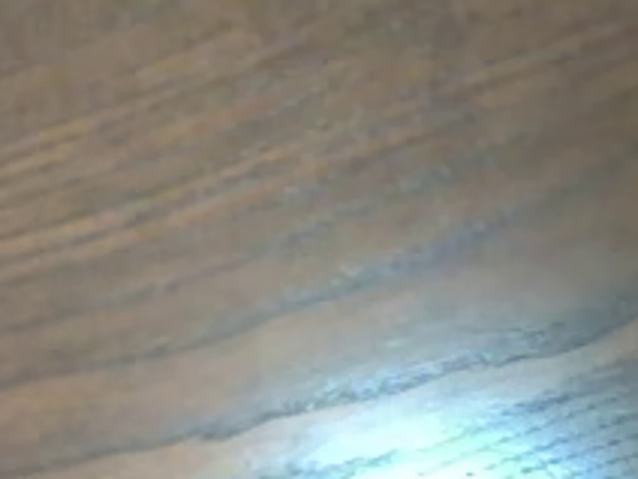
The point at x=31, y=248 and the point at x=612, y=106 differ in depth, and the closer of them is the point at x=612, y=106.
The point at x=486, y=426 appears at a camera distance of 25.8cm.
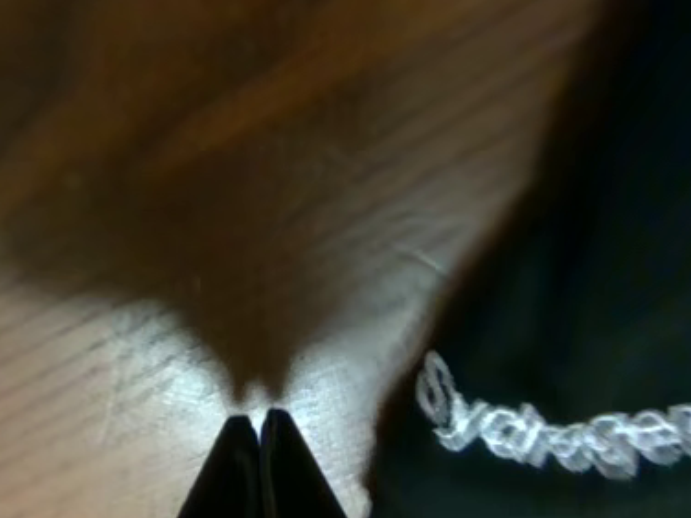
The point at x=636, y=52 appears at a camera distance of 8.4cm.
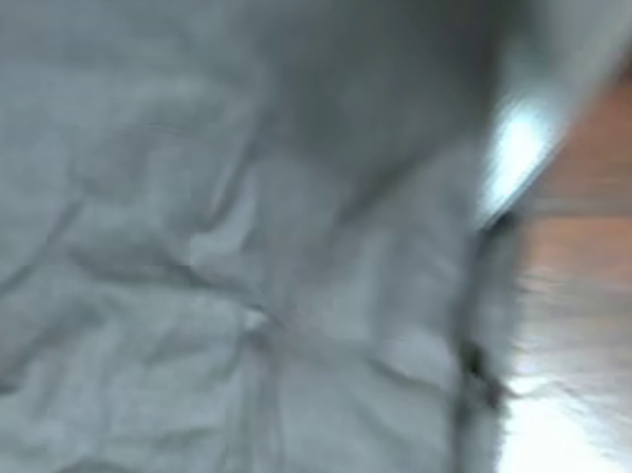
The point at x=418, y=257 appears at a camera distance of 16.6cm.
